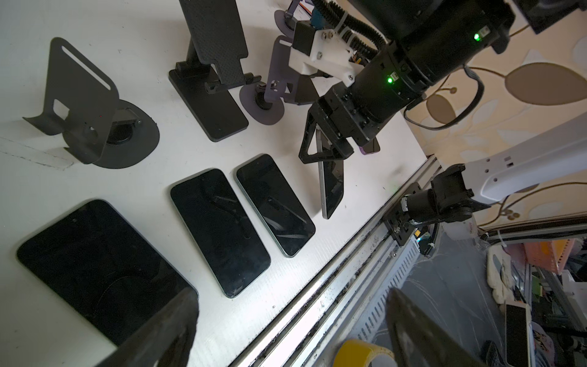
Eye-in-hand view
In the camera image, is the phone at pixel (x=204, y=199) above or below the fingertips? In the camera image, the phone at pixel (x=204, y=199) is above the fingertips.
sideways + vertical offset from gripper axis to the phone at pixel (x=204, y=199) Move the gripper 11.0 centimeters to the left and 4.7 centimeters down.
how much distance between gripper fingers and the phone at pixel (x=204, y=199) I'd put it at 20.4 centimeters.
